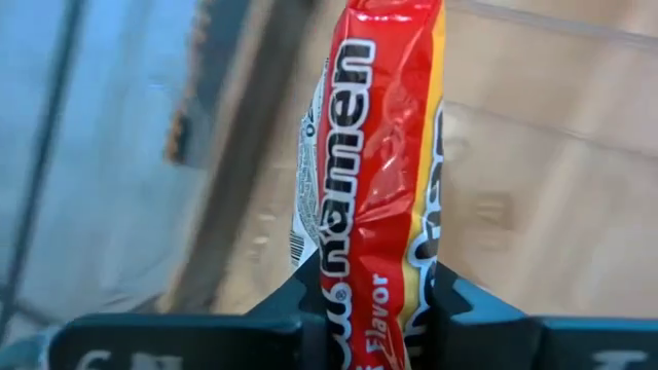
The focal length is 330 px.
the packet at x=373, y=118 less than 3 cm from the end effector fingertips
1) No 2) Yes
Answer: 1)
